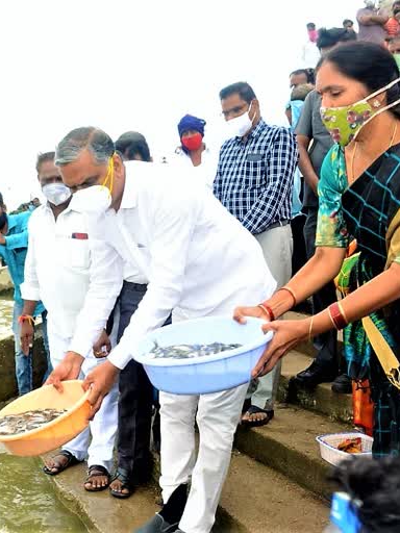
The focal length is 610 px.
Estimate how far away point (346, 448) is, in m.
3.184
